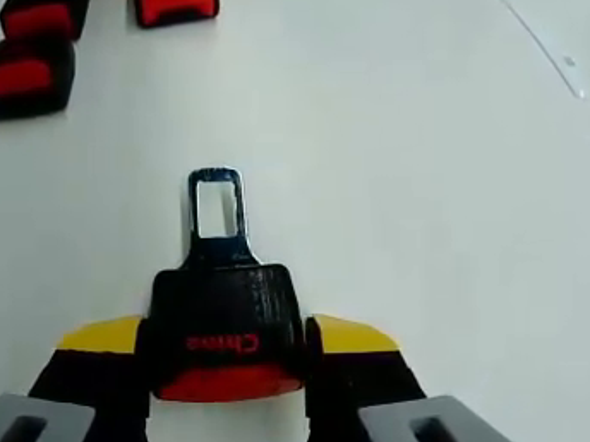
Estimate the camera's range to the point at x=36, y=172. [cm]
Depth: 13.6 centimeters.
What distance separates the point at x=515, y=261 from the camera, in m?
The camera is 0.174 meters from the point at x=515, y=261.
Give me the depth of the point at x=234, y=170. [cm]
The depth is 14.8 centimeters.
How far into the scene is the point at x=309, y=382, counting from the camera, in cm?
Roughly 10.0 centimeters.
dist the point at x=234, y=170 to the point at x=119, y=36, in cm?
approx 12.1 centimeters
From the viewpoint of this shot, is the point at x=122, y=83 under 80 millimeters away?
Nope.
